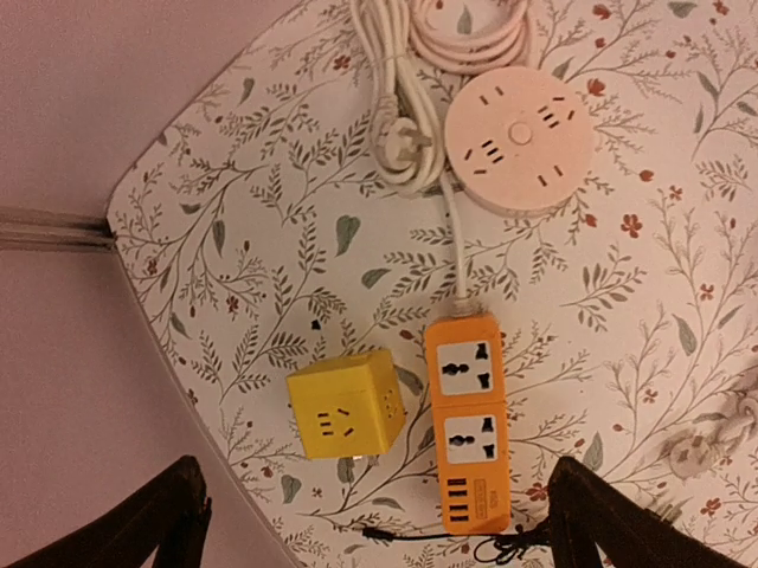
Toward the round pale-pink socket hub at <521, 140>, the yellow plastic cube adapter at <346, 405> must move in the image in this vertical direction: up.
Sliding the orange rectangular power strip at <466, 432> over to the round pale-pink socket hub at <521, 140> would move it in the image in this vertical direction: up.
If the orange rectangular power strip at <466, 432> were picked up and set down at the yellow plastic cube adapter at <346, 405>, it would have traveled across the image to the left.
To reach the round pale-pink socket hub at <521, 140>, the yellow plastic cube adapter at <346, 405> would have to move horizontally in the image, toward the right.
